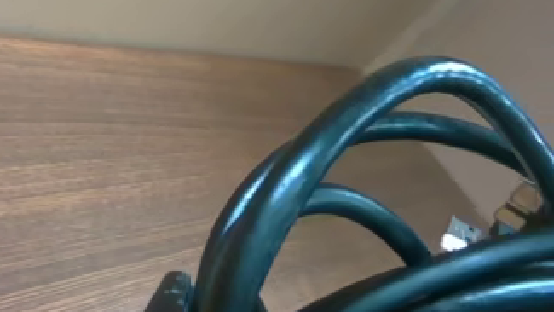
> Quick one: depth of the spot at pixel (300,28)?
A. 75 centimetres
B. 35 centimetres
A
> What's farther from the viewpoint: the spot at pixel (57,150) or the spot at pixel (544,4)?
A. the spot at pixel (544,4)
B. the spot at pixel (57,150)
A
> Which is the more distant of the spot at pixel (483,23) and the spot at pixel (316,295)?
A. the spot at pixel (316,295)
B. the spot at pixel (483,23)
B
